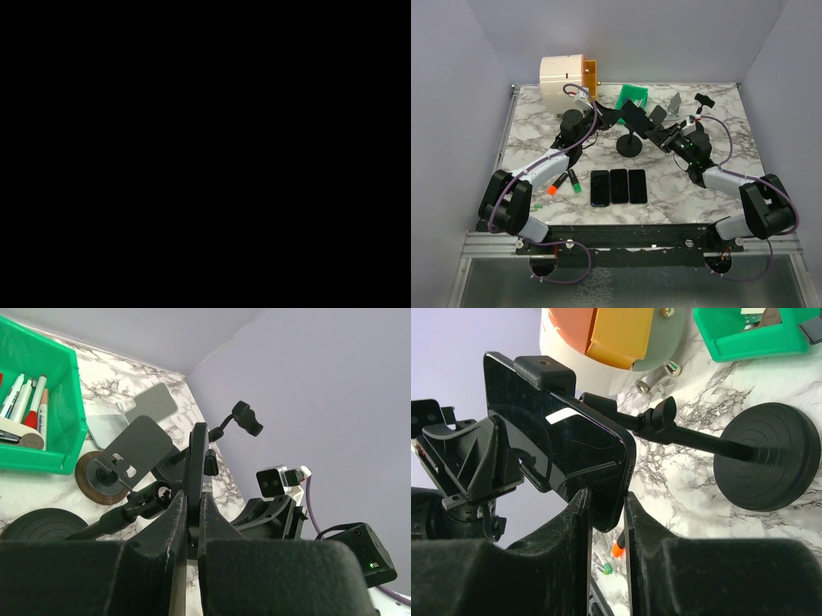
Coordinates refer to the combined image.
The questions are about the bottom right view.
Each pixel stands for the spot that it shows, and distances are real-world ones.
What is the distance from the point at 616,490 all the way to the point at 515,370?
0.331 ft

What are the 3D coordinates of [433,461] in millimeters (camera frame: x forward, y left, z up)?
(245, 183, 2)

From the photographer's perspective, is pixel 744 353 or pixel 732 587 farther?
pixel 744 353

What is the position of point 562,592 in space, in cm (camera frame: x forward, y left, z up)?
(6.5, 1.5, -3.3)

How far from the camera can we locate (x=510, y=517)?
0.73m

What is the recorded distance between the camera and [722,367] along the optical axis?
0.35m

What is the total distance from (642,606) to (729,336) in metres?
0.30

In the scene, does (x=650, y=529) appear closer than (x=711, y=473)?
Yes

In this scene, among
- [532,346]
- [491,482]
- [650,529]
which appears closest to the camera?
[650,529]

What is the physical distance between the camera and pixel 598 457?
0.435 feet

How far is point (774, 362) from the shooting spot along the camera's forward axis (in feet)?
0.89

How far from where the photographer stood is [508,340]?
2.359ft

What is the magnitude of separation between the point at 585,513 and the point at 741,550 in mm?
80

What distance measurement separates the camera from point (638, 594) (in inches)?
2.49

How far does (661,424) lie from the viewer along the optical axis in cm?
17.4

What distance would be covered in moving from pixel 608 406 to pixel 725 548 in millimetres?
156

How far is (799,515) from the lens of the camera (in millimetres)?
218

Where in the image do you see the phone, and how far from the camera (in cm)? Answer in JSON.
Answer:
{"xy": [558, 436], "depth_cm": 15.1}
